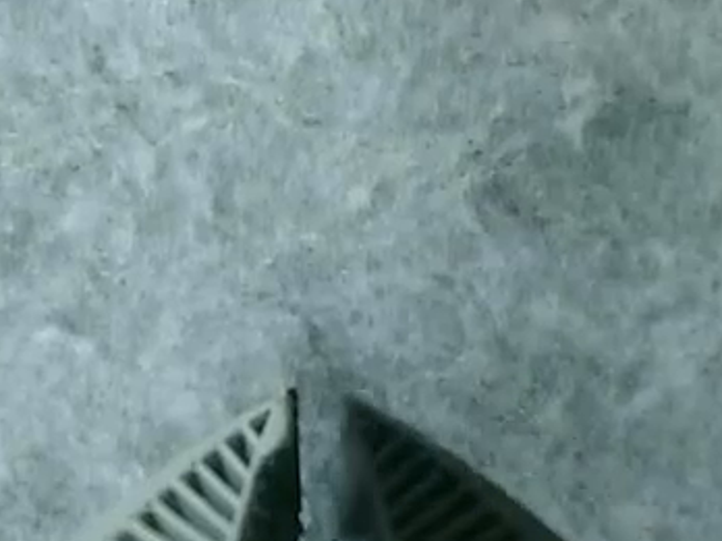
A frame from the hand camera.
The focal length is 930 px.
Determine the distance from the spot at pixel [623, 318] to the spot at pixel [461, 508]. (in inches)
3.0 inches
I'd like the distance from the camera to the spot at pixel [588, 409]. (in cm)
17.0 centimeters
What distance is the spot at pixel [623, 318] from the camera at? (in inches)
6.9 inches
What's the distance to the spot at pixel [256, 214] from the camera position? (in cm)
18.5 centimeters
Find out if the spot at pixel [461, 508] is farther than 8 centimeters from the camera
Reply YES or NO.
YES
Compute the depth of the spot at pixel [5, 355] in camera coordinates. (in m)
0.177 meters
